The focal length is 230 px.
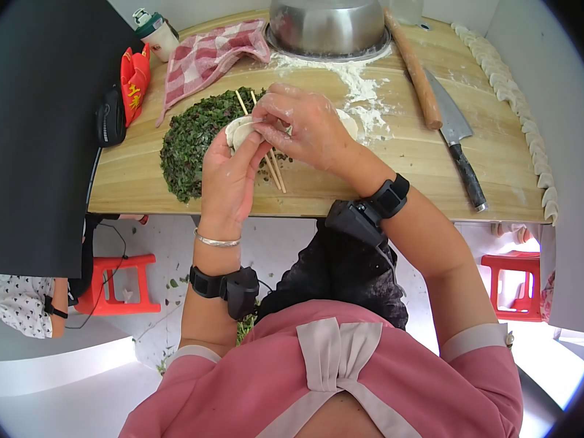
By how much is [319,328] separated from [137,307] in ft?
3.594

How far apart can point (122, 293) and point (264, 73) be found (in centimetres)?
145.4

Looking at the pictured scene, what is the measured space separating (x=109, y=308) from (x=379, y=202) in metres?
1.114

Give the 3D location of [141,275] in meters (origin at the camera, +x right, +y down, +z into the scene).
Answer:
(-0.780, 0.299, 0.958)

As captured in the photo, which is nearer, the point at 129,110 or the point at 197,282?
the point at 197,282

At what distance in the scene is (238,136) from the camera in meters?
0.249

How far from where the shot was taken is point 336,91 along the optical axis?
344 millimetres

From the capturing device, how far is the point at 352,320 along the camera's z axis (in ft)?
1.099

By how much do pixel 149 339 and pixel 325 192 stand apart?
1.430 metres

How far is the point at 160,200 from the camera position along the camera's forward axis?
1.167 ft

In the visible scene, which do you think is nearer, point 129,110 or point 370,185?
point 370,185

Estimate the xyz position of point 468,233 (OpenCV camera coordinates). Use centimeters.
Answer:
(92.3, 7.5, 90.1)

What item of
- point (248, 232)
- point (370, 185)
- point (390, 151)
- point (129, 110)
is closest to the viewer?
point (370, 185)

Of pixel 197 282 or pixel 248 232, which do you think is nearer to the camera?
pixel 197 282

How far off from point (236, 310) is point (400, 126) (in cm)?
37.0

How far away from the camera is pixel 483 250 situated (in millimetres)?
864

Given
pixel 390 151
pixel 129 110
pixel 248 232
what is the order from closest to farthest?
pixel 390 151 < pixel 129 110 < pixel 248 232

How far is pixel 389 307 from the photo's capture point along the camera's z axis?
406mm

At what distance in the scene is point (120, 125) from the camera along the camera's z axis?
1.249 ft

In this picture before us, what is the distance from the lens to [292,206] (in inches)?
12.73

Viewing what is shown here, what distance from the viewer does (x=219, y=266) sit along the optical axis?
0.865 ft

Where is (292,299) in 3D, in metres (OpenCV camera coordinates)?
(0.003, 0.170, 0.454)

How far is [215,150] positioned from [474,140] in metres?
0.432
